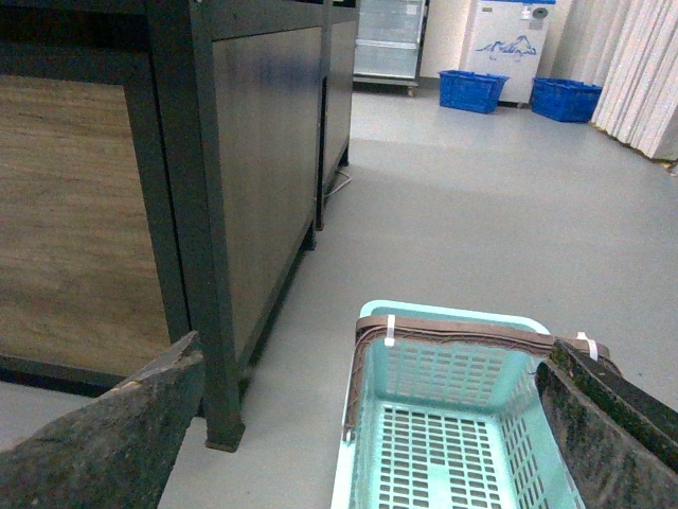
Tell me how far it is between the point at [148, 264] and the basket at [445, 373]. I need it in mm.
487
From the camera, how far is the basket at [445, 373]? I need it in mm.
703
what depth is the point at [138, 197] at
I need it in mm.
475
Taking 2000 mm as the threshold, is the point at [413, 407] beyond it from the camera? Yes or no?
No
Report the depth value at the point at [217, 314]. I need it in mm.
526
